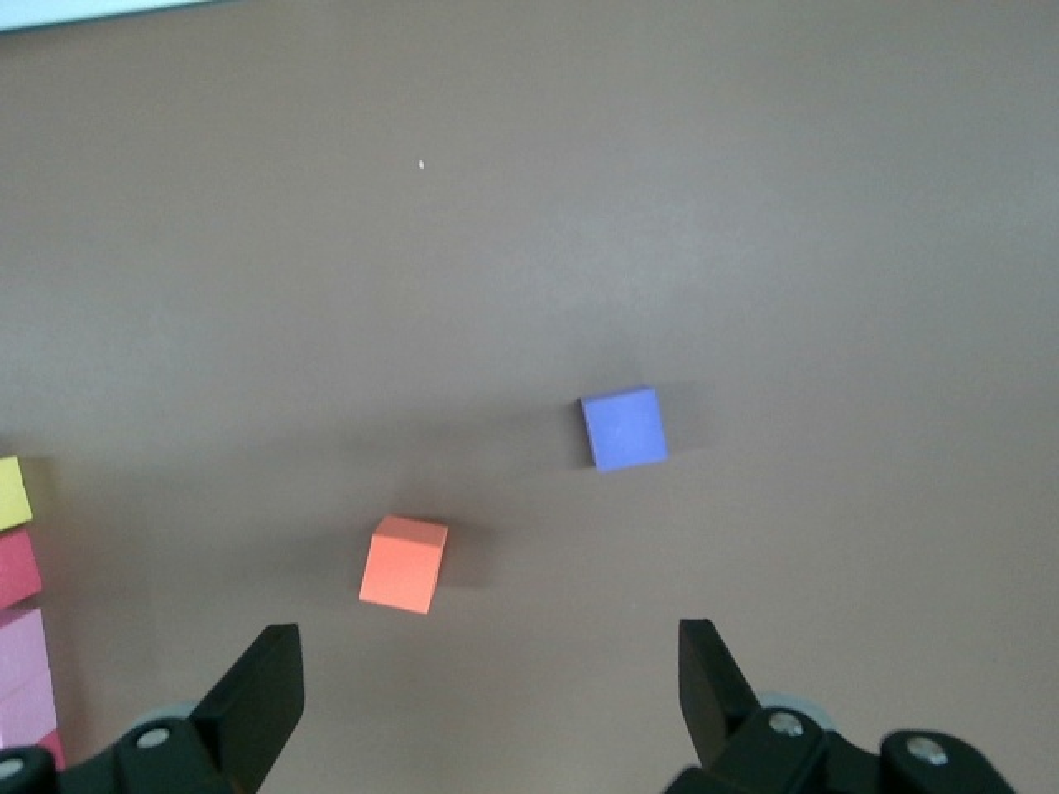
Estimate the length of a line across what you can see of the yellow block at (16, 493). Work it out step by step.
Actual size ≈ 6.1 cm
Endpoints: (16, 459), (16, 525)
Size in the image = 525 - 459 = 66 px
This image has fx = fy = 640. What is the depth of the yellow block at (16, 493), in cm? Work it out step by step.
Depth = focal length × actual size / size in the image = 640 × 6.1 / 66 = 59.2 cm
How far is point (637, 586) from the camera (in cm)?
60.4
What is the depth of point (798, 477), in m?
0.592
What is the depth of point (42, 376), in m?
0.590
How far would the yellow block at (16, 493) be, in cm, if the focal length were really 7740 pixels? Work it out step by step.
Depth = focal length × actual size / size in the image = 7740 × 6.1 / 66 = 715.4 cm
